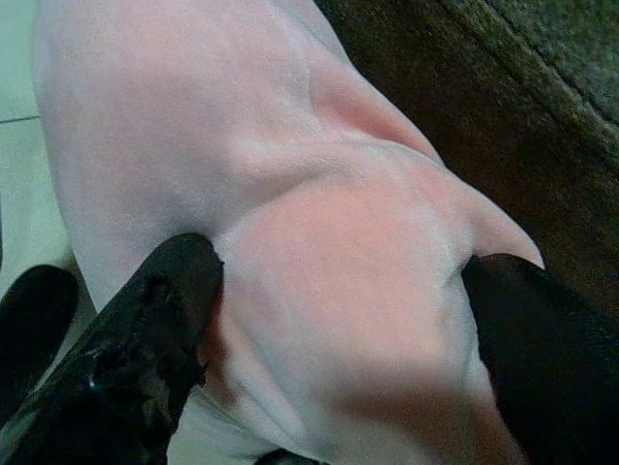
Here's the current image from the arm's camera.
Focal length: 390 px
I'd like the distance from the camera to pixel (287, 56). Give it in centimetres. Roughly 9.0 cm from the viewpoint.
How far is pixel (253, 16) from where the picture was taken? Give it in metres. Pixel (253, 16) sits about 0.100 m away.
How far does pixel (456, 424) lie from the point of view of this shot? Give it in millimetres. I'd say 75 mm.
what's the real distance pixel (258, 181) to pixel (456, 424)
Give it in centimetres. Straight line: 6.4 cm.
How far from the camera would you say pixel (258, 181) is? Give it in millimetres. About 88 mm.
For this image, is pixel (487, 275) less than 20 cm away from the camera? Yes.
